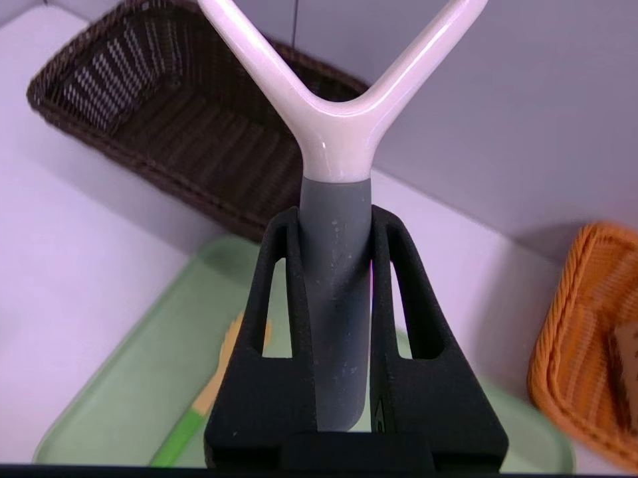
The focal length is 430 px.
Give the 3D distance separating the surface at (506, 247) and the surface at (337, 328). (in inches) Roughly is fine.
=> 16in
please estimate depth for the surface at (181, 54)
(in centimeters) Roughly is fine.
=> 49cm
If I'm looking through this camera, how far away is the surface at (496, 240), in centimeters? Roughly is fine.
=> 48cm
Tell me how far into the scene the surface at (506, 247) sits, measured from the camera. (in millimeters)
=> 478mm
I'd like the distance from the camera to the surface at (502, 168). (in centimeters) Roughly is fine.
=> 42cm
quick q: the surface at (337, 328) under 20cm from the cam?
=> Yes
